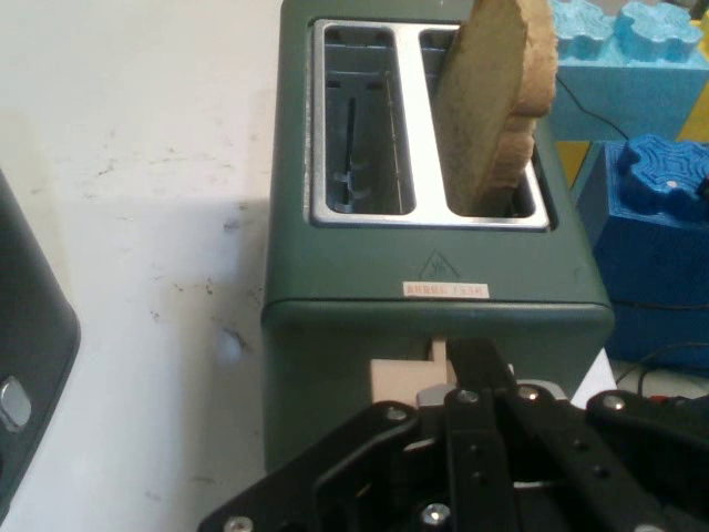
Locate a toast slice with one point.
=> column 494, row 101
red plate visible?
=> no
